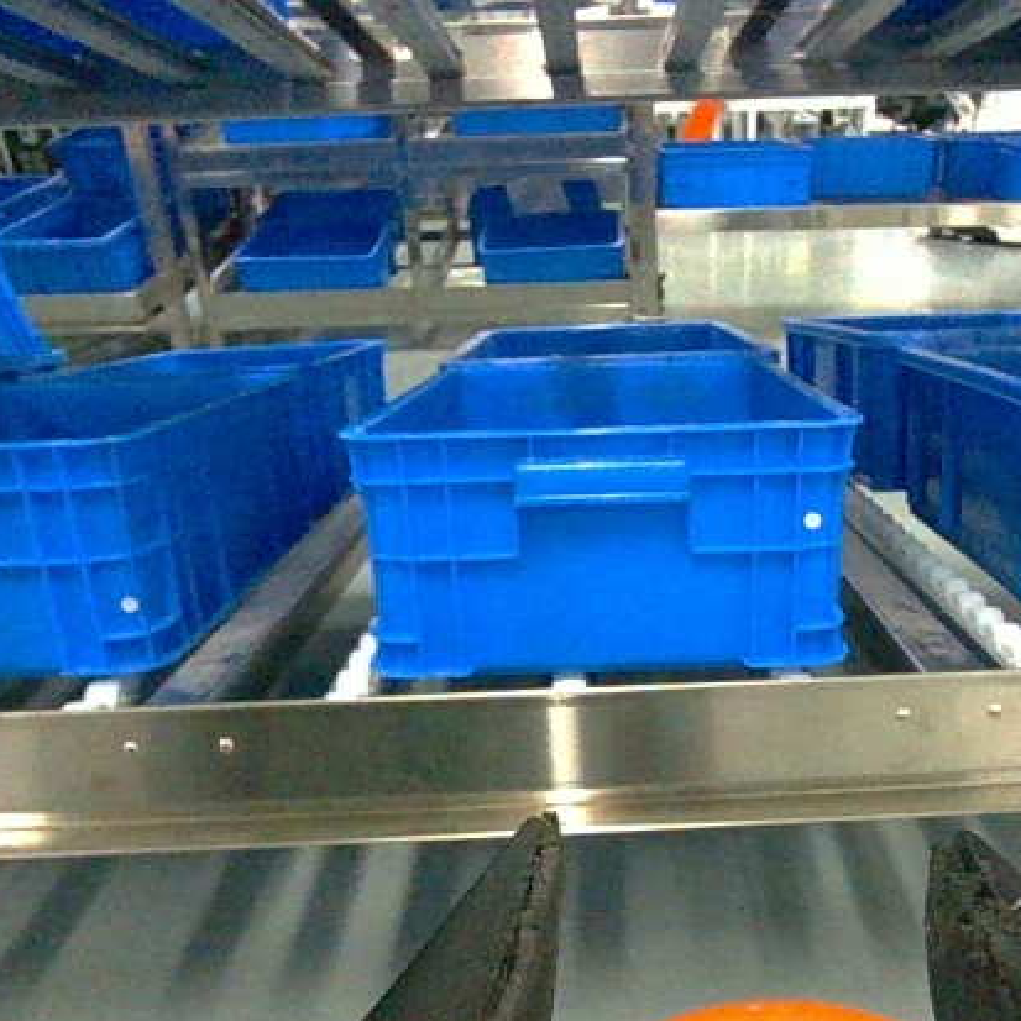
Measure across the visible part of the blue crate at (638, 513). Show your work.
Actual span ≈ 29.1 cm
Edges: (369, 520), (841, 509)
Span in the image = √((841 − 369)² + (520 − 509)²) = 472 px
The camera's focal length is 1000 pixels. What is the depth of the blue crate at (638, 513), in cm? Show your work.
Depth = focal length × actual span ÷ span in the image = 1000 × 29.1 ÷ 472 = 61.7 cm
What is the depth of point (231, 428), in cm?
82.6
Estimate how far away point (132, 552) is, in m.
0.653
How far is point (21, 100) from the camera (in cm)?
124.7
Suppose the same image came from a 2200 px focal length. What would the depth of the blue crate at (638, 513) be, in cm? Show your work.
Depth = focal length × actual span ÷ span in the image = 2200 × 29.1 ÷ 472 = 135.6 cm
